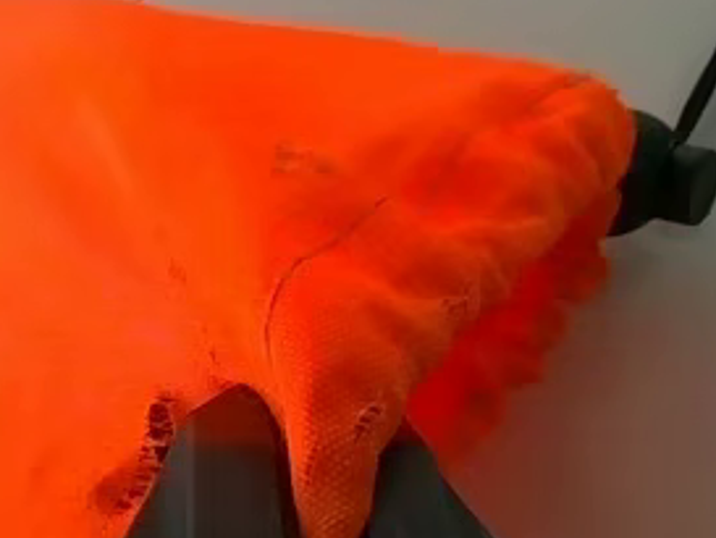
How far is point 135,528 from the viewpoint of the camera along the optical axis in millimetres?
70

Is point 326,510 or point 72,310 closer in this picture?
point 326,510

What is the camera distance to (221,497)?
0.07m

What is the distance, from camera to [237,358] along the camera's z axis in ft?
0.32

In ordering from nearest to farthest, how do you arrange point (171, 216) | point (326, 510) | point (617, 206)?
point (326, 510) < point (171, 216) < point (617, 206)

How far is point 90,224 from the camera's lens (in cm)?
12.8

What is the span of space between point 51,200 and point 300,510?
0.08 meters

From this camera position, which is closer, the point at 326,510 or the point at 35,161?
the point at 326,510

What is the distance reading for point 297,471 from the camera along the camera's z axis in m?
0.07

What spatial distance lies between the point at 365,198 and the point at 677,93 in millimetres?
81

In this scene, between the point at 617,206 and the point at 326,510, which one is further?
the point at 617,206

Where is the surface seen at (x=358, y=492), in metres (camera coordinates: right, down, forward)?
(0.000, 0.016, 0.074)

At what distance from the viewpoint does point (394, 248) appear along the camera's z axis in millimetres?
103

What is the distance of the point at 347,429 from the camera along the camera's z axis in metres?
0.08

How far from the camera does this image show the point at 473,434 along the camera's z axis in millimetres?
137

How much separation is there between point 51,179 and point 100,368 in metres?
0.03

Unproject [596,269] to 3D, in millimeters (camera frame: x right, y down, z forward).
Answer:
(32, 0, 149)

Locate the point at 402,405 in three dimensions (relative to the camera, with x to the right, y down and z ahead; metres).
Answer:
(0.003, 0.011, 0.085)

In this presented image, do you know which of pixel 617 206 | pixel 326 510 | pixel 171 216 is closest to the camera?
pixel 326 510

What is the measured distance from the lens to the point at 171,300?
0.11 m

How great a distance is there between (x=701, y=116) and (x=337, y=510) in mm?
115

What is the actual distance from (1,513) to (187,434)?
5.7cm

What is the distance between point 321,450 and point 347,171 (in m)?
0.04
